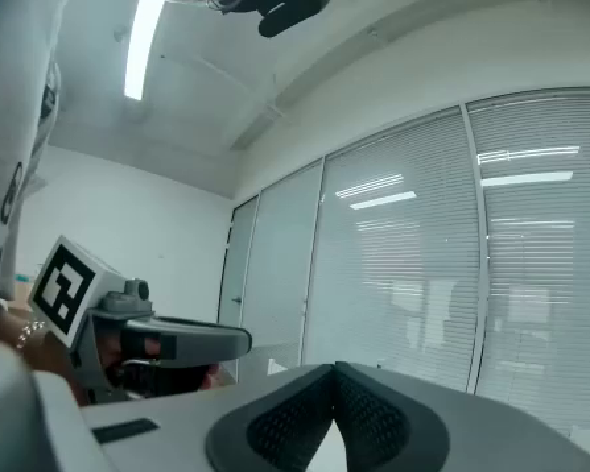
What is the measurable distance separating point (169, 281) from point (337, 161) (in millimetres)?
2733

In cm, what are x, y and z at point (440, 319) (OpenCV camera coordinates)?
(64.7, 36.8, 69.0)

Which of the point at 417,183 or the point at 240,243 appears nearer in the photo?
the point at 417,183

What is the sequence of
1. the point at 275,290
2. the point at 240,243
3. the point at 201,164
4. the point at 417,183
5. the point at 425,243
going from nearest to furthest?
the point at 425,243
the point at 417,183
the point at 275,290
the point at 240,243
the point at 201,164

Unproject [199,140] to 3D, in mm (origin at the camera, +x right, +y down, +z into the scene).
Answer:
(-1650, -1641, 3320)

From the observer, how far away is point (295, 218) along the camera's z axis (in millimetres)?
1838

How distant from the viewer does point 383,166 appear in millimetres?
1206

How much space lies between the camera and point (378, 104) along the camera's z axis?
1391 millimetres

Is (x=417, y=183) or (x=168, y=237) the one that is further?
(x=168, y=237)

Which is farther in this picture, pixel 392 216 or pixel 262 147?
pixel 262 147

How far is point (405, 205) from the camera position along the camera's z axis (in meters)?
1.00

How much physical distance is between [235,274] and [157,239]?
130.3 cm

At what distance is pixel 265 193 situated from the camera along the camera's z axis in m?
2.50

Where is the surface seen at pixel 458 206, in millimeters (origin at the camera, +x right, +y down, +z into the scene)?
(769, -175, 764)

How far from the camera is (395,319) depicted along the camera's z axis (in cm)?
86.6

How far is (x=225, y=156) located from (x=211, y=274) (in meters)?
2.03

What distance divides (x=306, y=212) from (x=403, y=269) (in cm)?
98.5

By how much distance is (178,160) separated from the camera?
10.183ft

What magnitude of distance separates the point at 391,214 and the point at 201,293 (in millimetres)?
2900

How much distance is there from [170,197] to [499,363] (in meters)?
3.86

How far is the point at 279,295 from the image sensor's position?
171.8 centimetres

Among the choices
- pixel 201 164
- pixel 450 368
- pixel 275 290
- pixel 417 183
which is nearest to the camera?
pixel 450 368

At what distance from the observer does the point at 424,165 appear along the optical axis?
38.26 inches
